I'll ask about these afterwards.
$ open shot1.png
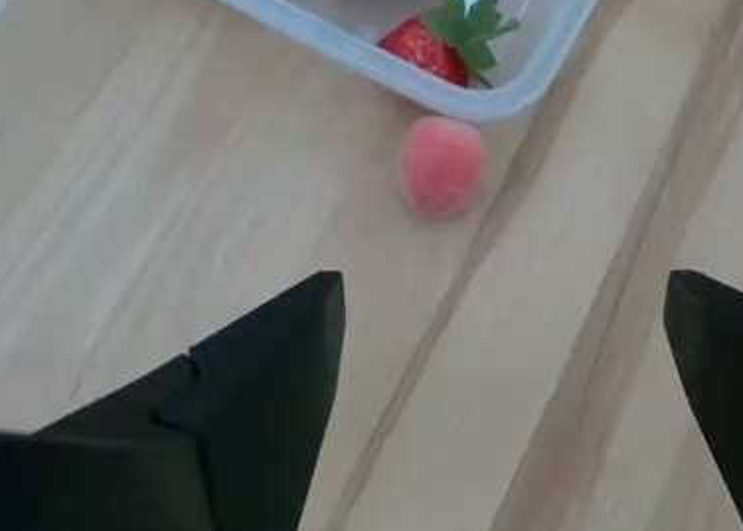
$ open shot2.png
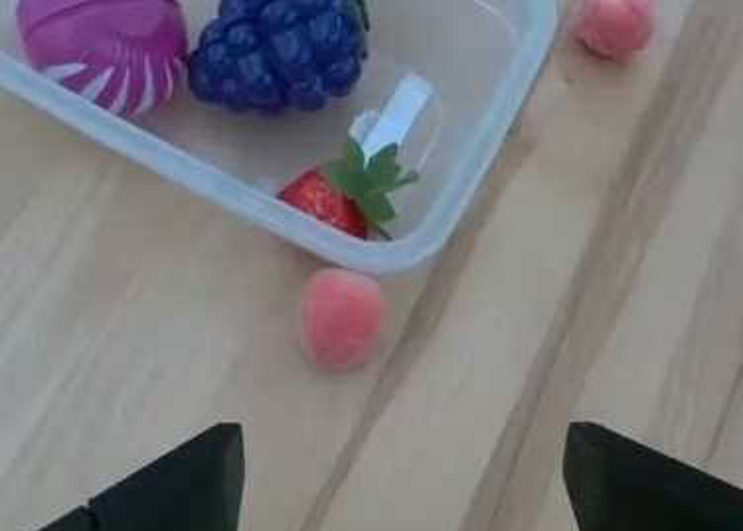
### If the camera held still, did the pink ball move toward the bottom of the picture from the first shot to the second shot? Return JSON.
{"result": "yes"}

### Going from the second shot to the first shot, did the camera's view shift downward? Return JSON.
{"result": "yes"}

